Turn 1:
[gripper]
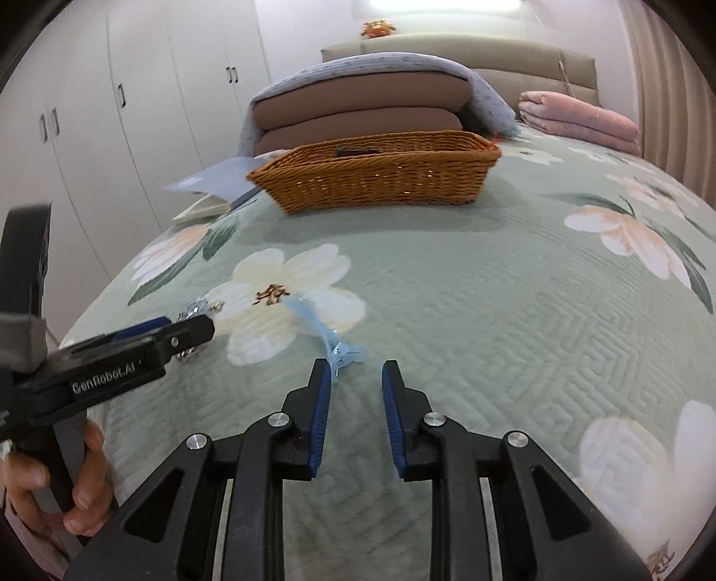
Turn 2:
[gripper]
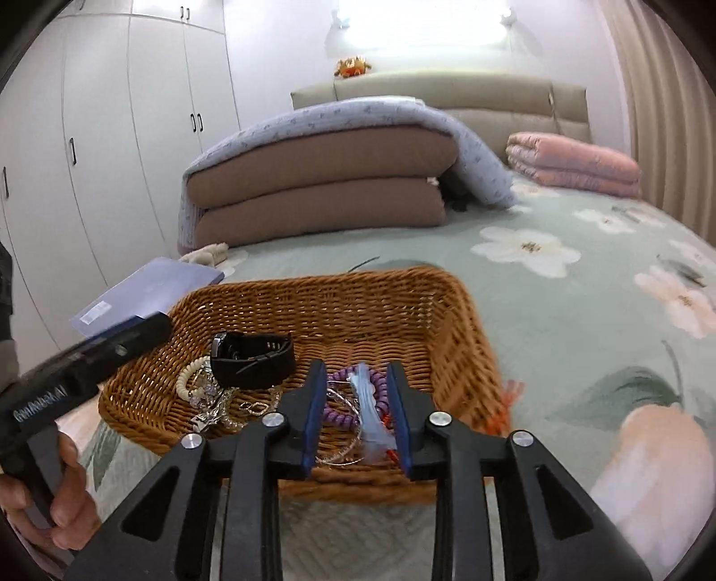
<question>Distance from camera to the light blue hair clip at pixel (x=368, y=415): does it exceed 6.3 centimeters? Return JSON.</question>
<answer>{"answer": true}</answer>
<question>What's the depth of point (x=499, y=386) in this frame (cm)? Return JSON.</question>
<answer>{"answer_cm": 11.9}</answer>
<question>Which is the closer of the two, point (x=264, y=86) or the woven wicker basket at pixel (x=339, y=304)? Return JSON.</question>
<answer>{"answer": "woven wicker basket at pixel (x=339, y=304)"}</answer>
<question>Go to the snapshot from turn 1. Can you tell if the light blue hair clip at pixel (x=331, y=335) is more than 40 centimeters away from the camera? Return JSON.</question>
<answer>{"answer": false}</answer>
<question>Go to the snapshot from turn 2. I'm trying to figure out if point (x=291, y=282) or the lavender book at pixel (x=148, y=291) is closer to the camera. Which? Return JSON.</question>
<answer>{"answer": "point (x=291, y=282)"}</answer>
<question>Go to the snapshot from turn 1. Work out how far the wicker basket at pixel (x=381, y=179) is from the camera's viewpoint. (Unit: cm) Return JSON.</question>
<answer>{"answer_cm": 26.5}</answer>
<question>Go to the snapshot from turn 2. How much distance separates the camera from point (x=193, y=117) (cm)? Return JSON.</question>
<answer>{"answer_cm": 117.7}</answer>
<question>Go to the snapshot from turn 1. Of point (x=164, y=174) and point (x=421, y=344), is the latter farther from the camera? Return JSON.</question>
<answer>{"answer": false}</answer>
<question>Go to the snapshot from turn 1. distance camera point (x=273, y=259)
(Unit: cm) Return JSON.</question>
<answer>{"answer_cm": 24.2}</answer>
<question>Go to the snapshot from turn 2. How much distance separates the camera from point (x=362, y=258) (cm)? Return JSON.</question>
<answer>{"answer_cm": 43.6}</answer>
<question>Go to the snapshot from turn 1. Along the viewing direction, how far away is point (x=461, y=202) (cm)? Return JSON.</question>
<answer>{"answer_cm": 27.4}</answer>
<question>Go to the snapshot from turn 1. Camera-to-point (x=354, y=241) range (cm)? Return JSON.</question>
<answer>{"answer_cm": 24.1}</answer>
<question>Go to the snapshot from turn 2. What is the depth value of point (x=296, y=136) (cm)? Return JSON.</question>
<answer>{"answer_cm": 49.3}</answer>
